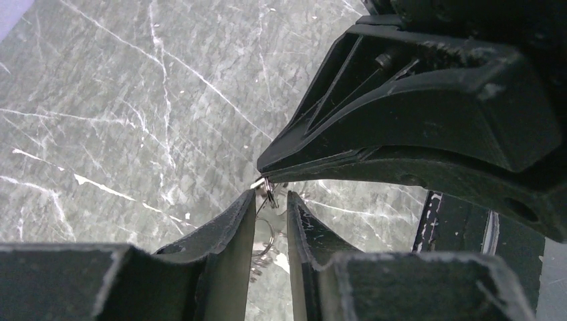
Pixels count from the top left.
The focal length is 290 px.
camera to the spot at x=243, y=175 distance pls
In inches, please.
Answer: 14.1 in.
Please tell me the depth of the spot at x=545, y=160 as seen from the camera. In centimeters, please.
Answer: 6.3 cm.
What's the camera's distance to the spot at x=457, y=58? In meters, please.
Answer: 0.061 m.
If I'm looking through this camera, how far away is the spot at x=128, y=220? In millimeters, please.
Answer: 357 mm.
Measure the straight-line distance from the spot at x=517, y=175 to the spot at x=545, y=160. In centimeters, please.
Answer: 0.6 cm.
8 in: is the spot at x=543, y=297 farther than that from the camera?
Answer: Yes.
